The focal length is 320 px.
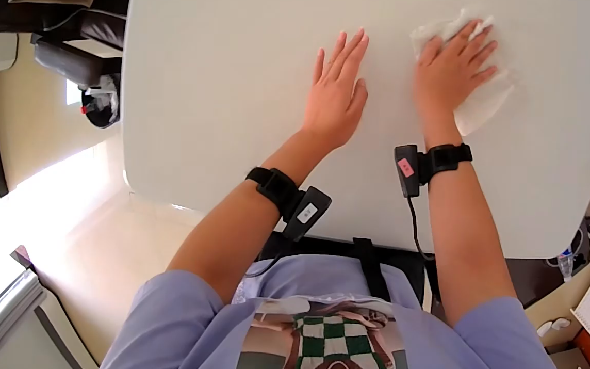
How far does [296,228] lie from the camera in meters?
0.381

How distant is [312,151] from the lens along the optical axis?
1.262 feet

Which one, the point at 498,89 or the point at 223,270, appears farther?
the point at 498,89

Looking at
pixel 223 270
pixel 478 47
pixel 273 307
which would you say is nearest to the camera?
pixel 273 307

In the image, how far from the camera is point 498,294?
10.66 inches

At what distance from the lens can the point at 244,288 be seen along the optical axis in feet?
1.499

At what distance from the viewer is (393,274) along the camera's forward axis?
46.2 cm

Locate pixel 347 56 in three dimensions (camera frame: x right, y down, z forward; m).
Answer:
(0.066, -0.163, 0.378)

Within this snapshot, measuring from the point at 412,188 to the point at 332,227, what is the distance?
0.202 metres

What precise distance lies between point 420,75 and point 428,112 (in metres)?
0.054

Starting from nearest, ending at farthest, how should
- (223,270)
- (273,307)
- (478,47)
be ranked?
(273,307) → (223,270) → (478,47)

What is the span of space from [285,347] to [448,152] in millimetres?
295

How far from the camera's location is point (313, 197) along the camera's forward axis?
37.9cm

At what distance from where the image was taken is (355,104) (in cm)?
38.1

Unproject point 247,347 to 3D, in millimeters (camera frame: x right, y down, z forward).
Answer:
(-40, 126, 220)

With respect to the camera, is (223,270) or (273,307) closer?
(273,307)

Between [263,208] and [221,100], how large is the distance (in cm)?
68.0

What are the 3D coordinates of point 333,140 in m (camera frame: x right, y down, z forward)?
(0.048, -0.055, 0.395)

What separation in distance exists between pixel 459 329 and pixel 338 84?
0.314 metres

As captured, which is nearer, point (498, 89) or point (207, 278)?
point (207, 278)

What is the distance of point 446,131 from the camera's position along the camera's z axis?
1.278 ft

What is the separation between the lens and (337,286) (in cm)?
41.5

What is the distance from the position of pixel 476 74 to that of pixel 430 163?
0.168 meters
